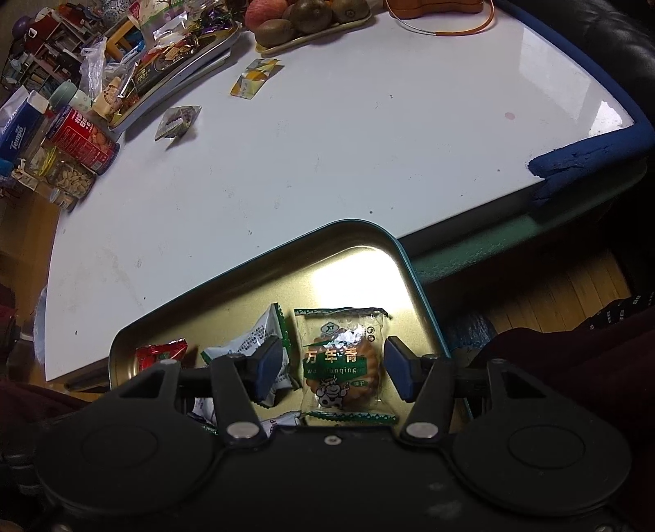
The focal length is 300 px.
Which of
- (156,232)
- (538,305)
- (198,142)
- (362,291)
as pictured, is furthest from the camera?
(538,305)

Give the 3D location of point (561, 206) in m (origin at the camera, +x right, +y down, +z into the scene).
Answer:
(0.227, -0.062, 0.240)

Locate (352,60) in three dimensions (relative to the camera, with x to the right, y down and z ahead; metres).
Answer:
(0.022, -0.263, 0.323)

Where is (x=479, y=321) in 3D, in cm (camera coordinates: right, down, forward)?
(22.8, 8.5, 43.9)

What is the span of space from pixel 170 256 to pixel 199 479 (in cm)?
31.5

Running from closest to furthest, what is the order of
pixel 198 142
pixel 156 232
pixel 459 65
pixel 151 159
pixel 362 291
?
pixel 362 291, pixel 459 65, pixel 156 232, pixel 198 142, pixel 151 159

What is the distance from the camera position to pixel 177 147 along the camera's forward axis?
1.231 feet

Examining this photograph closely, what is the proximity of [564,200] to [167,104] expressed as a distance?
2.053 ft

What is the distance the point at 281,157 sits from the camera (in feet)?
0.98

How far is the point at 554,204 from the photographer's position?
0.791 ft

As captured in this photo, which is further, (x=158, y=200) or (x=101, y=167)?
(x=101, y=167)

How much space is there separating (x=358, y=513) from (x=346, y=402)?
0.13 metres

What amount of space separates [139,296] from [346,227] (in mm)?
264

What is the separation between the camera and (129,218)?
36.1 cm

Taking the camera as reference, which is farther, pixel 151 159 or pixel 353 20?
pixel 151 159

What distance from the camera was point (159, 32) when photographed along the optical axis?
398mm

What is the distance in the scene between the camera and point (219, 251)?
28.5 centimetres

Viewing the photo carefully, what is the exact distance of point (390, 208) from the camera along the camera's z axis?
24.4 centimetres

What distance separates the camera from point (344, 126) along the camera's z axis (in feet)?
0.94

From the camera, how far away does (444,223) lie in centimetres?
23.2

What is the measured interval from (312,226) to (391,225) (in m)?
0.07

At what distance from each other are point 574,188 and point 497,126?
0.11 m

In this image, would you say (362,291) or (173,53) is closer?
(362,291)
